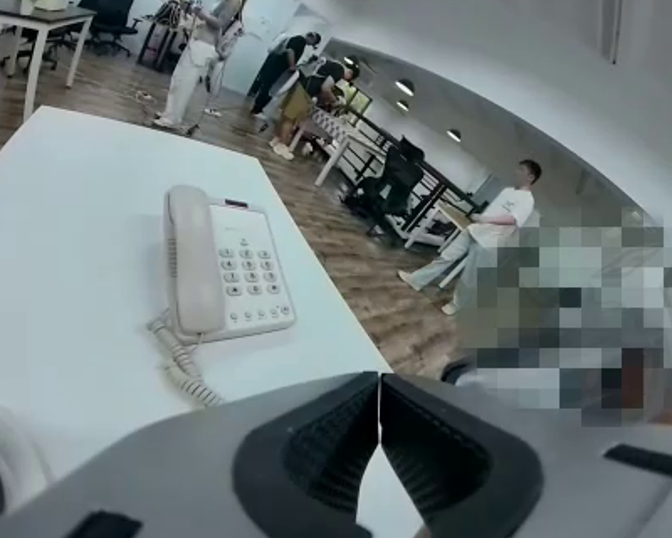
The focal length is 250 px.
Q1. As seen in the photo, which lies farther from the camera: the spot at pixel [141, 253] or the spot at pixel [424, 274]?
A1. the spot at pixel [424, 274]

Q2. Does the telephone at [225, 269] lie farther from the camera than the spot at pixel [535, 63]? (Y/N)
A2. N

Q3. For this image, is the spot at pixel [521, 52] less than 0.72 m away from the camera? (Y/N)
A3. N

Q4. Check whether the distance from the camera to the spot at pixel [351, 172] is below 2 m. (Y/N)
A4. N

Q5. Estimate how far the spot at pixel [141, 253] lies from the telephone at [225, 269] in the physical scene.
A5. 0.13 m

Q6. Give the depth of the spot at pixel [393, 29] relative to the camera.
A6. 2.92 m

